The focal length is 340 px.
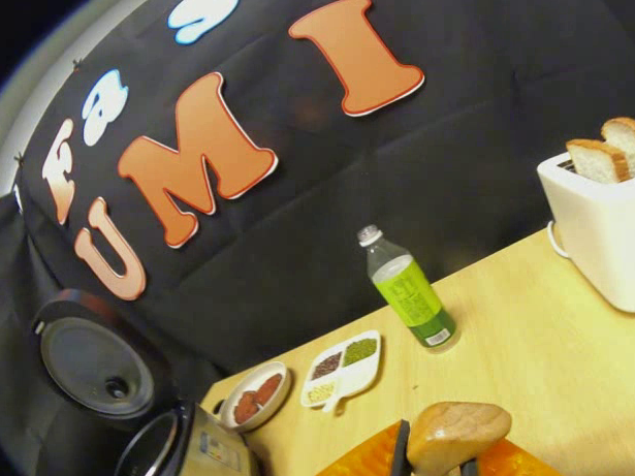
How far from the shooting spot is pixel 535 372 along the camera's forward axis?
0.813ft

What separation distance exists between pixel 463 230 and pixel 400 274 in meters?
0.282

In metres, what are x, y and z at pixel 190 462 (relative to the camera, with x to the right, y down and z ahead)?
(-0.170, 0.257, 0.266)

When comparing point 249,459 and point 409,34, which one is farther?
point 409,34

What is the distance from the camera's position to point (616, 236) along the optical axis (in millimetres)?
192

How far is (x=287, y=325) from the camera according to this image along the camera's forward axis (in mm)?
782

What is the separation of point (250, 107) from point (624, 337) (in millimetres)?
721

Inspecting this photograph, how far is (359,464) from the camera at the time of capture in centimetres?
9.6

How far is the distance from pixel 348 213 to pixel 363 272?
14.2 centimetres

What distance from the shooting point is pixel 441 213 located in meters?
0.580

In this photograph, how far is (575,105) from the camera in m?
0.420

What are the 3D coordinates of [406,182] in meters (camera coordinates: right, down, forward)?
(0.157, -0.118, 0.582)

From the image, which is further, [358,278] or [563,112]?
[358,278]

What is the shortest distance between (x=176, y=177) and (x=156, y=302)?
446mm

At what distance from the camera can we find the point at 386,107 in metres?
0.546

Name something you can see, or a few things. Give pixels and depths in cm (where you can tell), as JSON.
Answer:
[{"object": "small round dish", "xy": [256, 397], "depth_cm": 59.7}, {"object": "wooden spoon", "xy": [456, 432], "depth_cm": 8.5}, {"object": "white toaster", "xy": [630, 224], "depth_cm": 17.7}, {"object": "cooker", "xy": [179, 472]}, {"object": "green bottle", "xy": [407, 293], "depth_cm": 37.2}]

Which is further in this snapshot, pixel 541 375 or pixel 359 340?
pixel 359 340

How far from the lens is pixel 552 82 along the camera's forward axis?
16.66 inches
